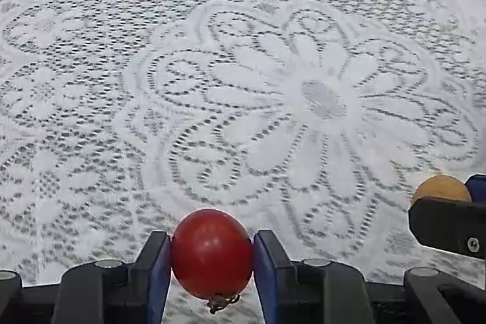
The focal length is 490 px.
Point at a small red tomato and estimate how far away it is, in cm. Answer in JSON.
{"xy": [208, 243], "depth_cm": 14.4}
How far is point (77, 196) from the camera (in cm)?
24.0
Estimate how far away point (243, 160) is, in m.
0.27
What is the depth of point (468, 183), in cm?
18.3
